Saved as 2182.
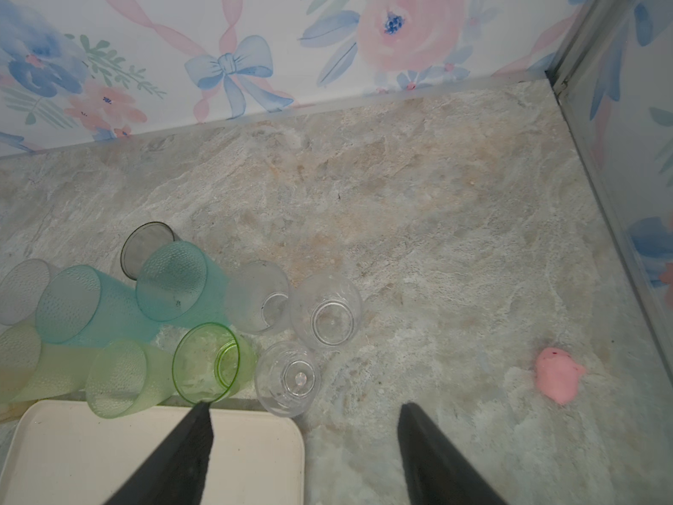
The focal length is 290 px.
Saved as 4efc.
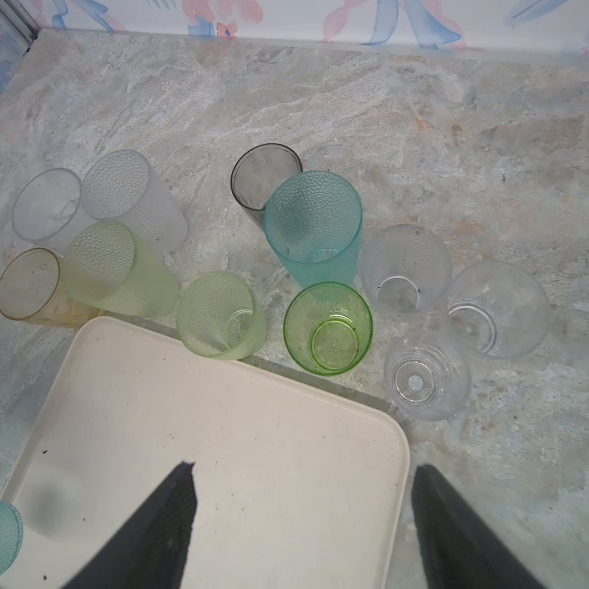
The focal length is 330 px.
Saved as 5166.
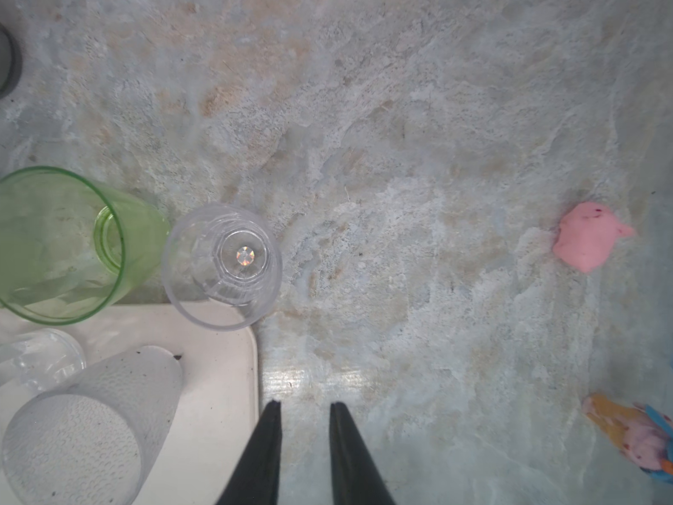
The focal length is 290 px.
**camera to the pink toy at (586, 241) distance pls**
approx. 20.6 centimetres

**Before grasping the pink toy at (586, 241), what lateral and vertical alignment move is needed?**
20.5 centimetres right, then 0.3 centimetres up

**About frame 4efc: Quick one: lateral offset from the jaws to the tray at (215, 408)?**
8.9 centimetres left

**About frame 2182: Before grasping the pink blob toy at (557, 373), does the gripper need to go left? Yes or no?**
no

